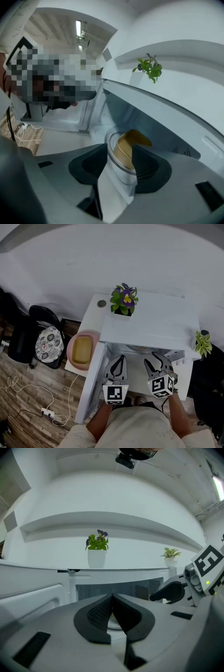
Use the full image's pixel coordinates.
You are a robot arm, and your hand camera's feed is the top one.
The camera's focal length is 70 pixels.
depth to the yellow container @ (129, 146): 231 mm.
the open microwave @ (116, 112) distance from lens: 354 mm.
the surface at (125, 158) camera depth: 160 mm.
the surface at (103, 132) observed depth: 286 mm.
the surface at (103, 52) vs the surface at (91, 128) farther: The surface at (103, 52).
farther of the surface at (150, 135) and the surface at (96, 97): The surface at (150, 135).
depth reading for the surface at (125, 61): 939 mm.
dist the yellow container @ (129, 146) to the open microwave @ (116, 112): 186 mm.
